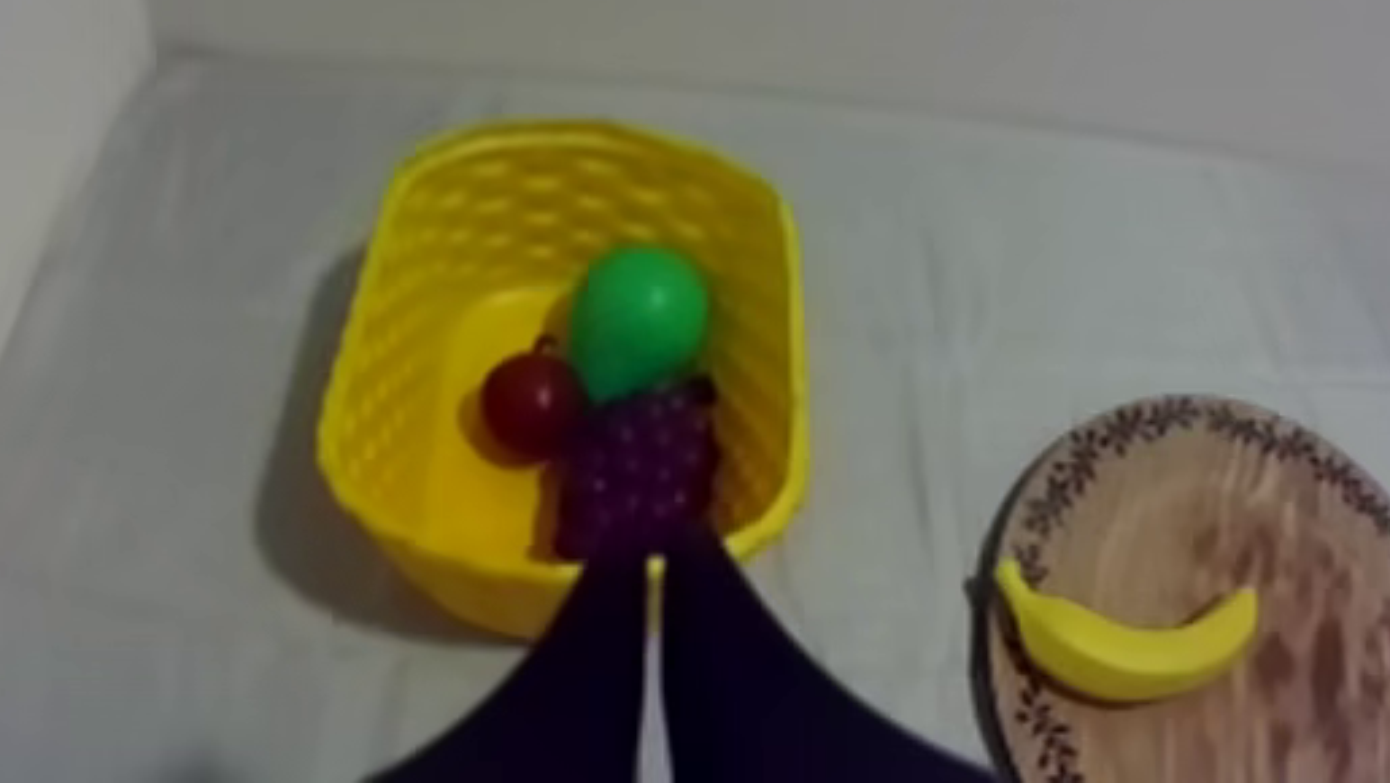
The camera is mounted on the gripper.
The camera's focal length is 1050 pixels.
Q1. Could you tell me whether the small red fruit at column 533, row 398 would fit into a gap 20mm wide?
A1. no

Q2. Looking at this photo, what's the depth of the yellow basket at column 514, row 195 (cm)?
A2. About 51.2cm from the camera.

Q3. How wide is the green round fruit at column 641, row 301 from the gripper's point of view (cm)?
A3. Somewhere near 6.7cm.

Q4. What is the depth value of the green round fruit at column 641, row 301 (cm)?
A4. 48.2cm or so.

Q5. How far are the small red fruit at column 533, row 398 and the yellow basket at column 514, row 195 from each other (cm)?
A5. Around 10.4cm.

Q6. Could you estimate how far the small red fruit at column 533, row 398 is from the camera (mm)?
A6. Approximately 471mm.

